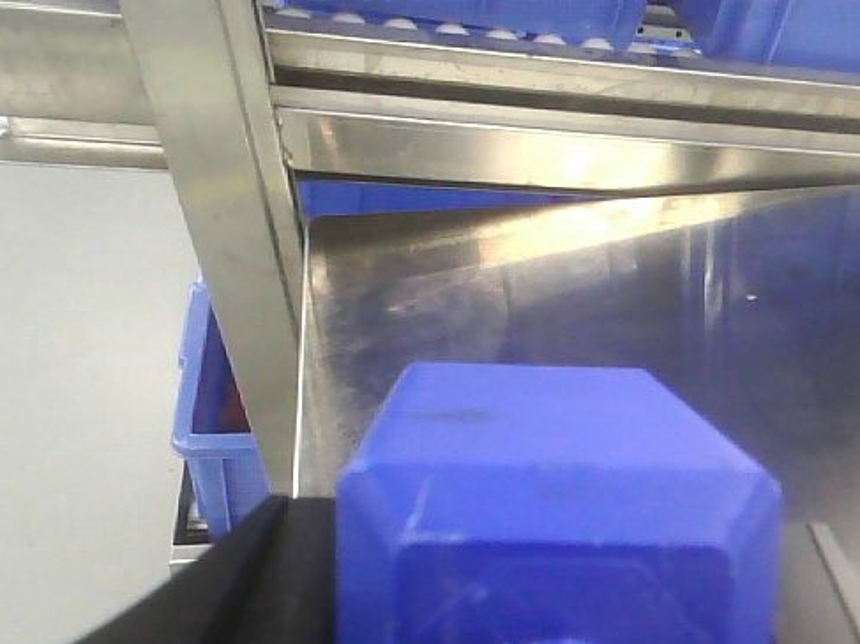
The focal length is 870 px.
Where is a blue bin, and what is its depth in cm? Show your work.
Position in the image: (557, 560)
Opposite edges: (337, 601), (772, 610)
Apparent span = sqrt((772 - 337)**2 + (610 - 601)**2) = 435 px
True span ~ 4.0 cm
Depth = focal length * true span / apparent span = 870 * 4.0 / 435 = 8.0 cm
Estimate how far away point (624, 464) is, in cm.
8.4
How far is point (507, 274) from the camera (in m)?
0.521
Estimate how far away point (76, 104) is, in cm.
52.5
